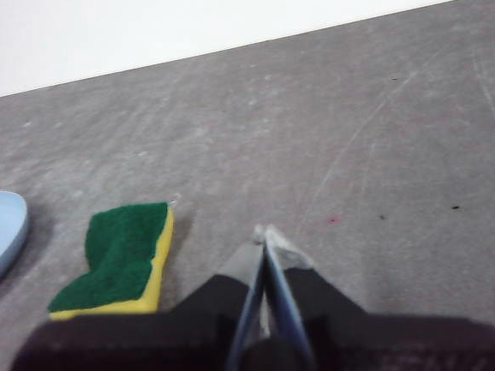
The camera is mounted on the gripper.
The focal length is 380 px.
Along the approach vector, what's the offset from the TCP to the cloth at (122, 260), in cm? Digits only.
11.7
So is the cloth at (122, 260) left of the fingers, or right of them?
left
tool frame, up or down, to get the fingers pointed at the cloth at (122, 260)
down
